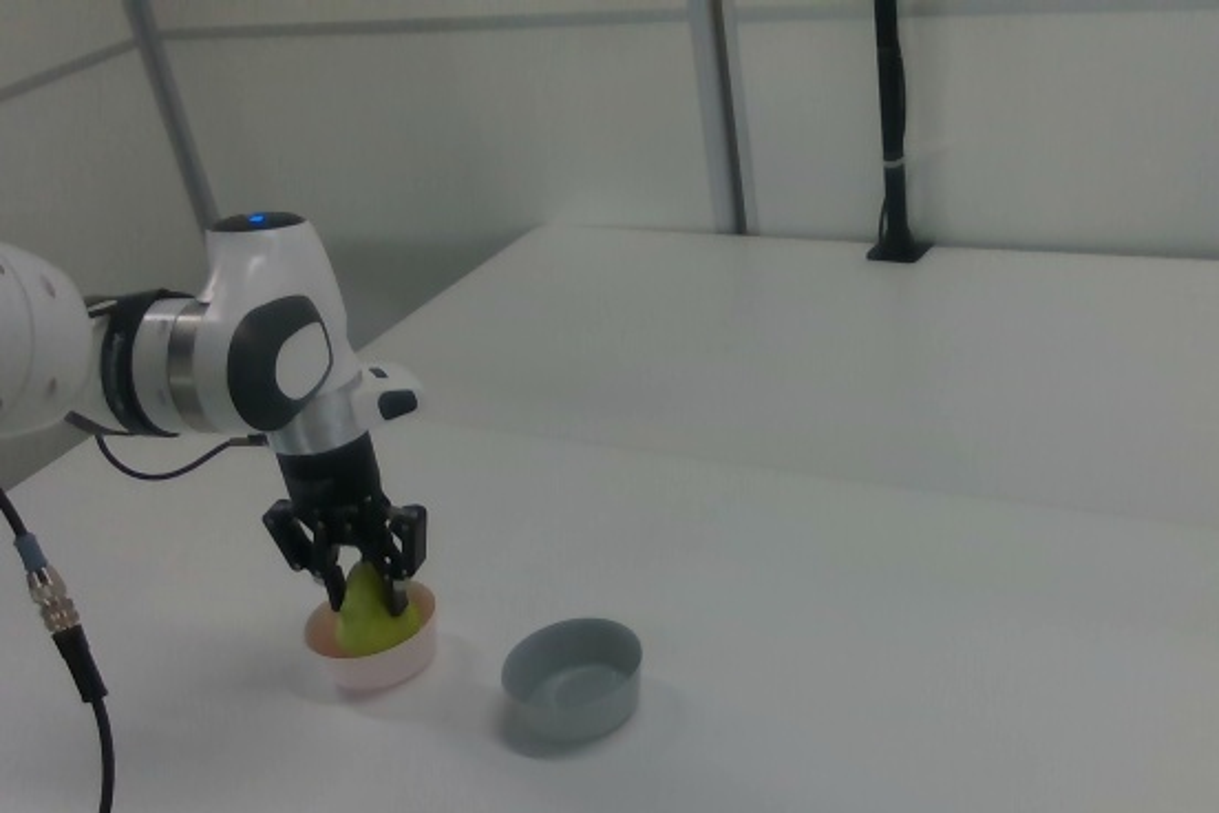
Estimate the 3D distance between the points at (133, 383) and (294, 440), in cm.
14.3
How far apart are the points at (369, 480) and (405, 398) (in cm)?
7.5
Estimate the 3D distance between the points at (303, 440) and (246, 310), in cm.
14.2
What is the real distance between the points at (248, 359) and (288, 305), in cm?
6.1
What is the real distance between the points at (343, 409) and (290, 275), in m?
0.12
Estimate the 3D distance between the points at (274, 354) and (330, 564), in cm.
28.6
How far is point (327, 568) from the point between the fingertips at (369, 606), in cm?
5.0
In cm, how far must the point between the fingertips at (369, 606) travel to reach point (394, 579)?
5.1
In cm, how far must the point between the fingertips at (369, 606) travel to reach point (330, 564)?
5.1
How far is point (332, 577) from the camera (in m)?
1.17
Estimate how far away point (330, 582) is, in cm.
116.7
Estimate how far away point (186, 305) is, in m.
0.94
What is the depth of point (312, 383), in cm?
97.1
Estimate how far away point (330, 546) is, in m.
1.15
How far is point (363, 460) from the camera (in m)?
1.09
